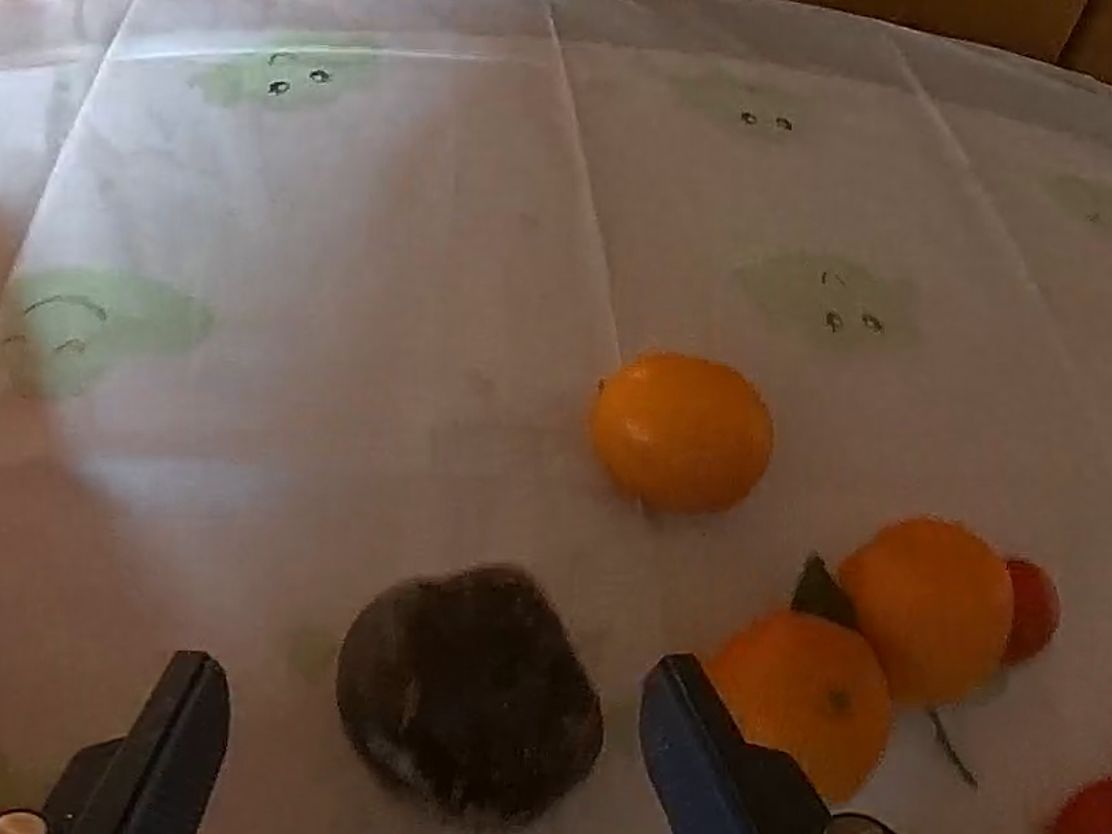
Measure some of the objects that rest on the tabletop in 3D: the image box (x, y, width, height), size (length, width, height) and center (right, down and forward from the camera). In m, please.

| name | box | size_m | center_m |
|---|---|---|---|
| dark brown round object | [337, 566, 266, 264] | [0.042, 0.040, 0.030] | [-0.015, 0.051, 0.137] |

